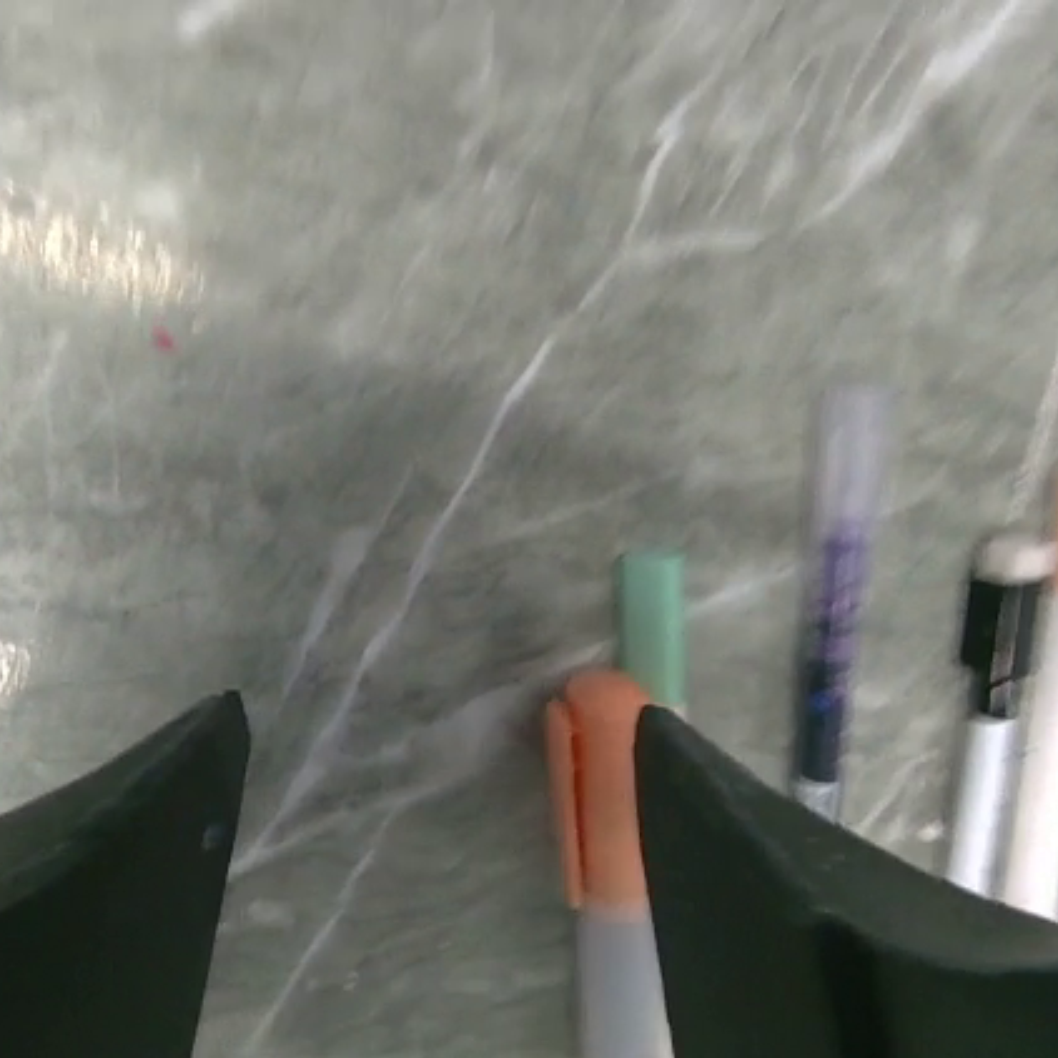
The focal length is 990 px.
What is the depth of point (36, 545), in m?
0.164
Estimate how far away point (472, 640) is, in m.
0.191
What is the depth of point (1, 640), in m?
0.166
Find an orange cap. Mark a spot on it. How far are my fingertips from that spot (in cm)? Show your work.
Where the fingertips would meet: at (441, 725), depth ≈ 14.9 cm
Orange cap: at (592, 720), depth ≈ 18.8 cm
Forward = object depth - fingertip depth = 18.8 - 14.9 = 3.9 cm
Right of the fingertips ≈ 2.7 cm
Down from the fingertips ≈ 0.4 cm
Straight-line distance = sqrt(forward^2 + right^2 + down^2) = sqrt(3.9^2 + 2.7^2 + 0.4^2) = 4.8 cm
